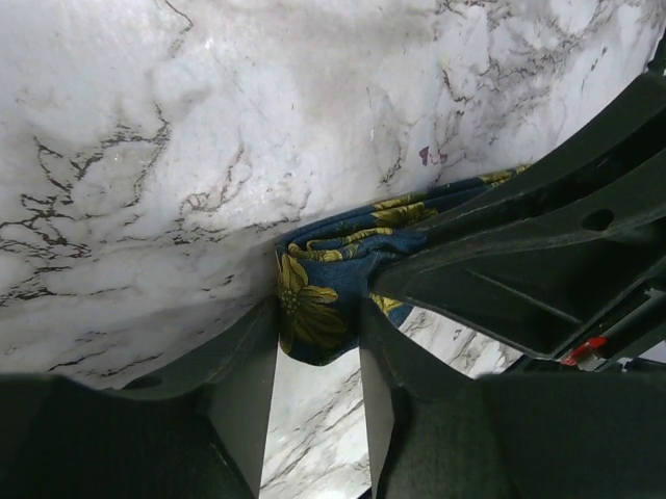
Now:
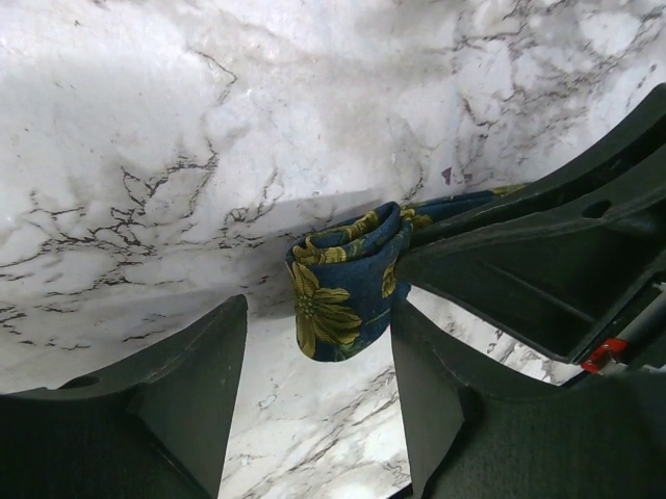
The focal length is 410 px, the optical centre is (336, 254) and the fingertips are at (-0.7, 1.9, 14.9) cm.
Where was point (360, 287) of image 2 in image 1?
[349, 289]
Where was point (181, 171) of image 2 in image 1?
[121, 145]
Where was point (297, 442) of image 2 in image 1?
[267, 457]
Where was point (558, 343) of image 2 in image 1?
[541, 343]
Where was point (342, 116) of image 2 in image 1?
[319, 83]
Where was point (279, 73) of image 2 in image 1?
[246, 22]
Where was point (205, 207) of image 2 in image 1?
[154, 193]
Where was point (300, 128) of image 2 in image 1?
[270, 94]
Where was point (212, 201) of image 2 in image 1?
[164, 185]
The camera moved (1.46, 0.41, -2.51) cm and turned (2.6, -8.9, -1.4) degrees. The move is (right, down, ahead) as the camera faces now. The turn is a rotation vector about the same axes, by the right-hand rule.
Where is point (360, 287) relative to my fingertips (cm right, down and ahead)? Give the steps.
Match in image 1: (349, 289)
Lens distortion: small
Without the rotation = (349, 289) rotated by (-2.6, 8.9, 1.4) degrees = (413, 310)
Shift in x = 413 - 360 = 53 px
Pixels from centre = 413 - 336 = 77 px
Depth = (focal length * move right - pixels from centre * move ahead) / shift = (410 * 1.46 - 77 * (-2.51)) / 53 = (598.6 - (-193.27)) / 53 = 791.87 / 53 = 14.9 cm
Right of the camera = (x - centre x) * depth / focal length = (360 - 336) * 14.9 / 410 = 0.9 cm
Down from the camera = (y - centre y) * depth / focal length = (287 - 254) * 14.9 / 410 = 1.2 cm
Offset = (right, down, depth) - fingertips = (0.9, 1.2, 14.9) - (-0.7, 1.9, 14.9) = (1.6, -0.7, 0.0) cm
If I closed now, would that point be between the fingertips? maybe
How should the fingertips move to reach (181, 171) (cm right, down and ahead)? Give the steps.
Match in image 1: (121, 145)
Lens distortion: small
Without the rotation = (121, 145) rotated by (-2.6, 8.9, 1.4) degrees = (201, 167)
Shift in x = 201 - 181 = 20 px
Pixels from centre = 201 - 336 = -135 px
Depth = (focal length * move right - pixels from centre * move ahead) / shift = (410 * 1.46 - (-135) * (-2.51)) / 20 = (598.6 - 338.85) / 20 = 259.75 / 20 = 13.0 cm
Right of the camera = (x - centre x) * depth / focal length = (181 - 336) * 13.0 / 410 = -4.9 cm
Down from the camera = (y - centre y) * depth / focal length = (171 - 254) * 13.0 / 410 = -2.6 cm
Offset = (right, down, depth) - fingertips = (-4.9, -2.6, 13.0) - (-0.7, 1.9, 14.9) = (-4.2, -4.5, -1.9) cm
If I closed now, would that point be between the fingertips? no
